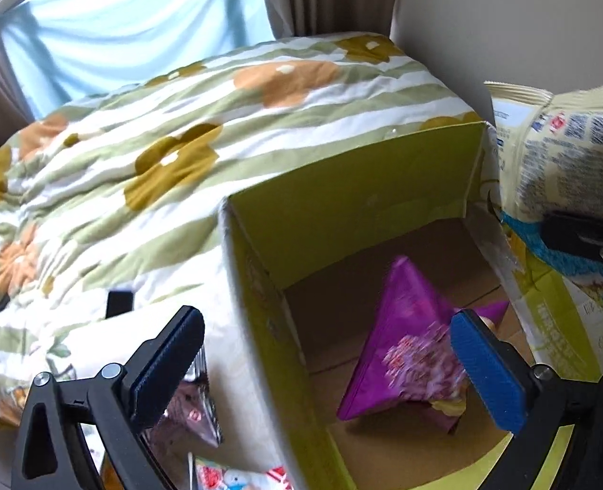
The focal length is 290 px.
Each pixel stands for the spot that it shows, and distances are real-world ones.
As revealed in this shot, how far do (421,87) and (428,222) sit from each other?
0.65 metres

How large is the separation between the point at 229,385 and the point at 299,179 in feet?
0.70

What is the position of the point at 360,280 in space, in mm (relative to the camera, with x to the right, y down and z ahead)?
(59, 36, 290)

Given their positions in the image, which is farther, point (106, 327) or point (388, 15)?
point (388, 15)

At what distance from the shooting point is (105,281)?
55.3 cm

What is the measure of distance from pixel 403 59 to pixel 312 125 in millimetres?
466

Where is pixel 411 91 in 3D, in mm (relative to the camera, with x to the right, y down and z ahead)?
(311, -442, 717)

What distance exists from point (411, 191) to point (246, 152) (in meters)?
0.49

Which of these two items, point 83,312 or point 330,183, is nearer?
point 330,183

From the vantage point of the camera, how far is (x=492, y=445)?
18.7 cm

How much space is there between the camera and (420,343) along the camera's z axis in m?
0.18

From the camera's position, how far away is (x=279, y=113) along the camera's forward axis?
0.71 metres

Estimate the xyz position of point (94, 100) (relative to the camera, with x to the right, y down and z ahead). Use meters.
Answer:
(-0.875, -0.571, 0.873)

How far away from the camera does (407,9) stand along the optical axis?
860 mm

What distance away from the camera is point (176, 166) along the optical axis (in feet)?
2.11

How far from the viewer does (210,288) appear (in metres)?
0.33

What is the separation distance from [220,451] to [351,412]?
0.504ft

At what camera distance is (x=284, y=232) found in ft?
0.82

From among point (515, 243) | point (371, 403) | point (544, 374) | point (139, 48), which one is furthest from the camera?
point (139, 48)

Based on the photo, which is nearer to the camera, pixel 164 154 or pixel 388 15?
pixel 164 154

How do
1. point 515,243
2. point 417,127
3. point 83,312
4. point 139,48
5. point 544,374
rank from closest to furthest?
point 544,374, point 515,243, point 83,312, point 417,127, point 139,48

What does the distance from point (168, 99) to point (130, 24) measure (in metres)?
0.57

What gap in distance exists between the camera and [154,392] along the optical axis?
7.3 centimetres
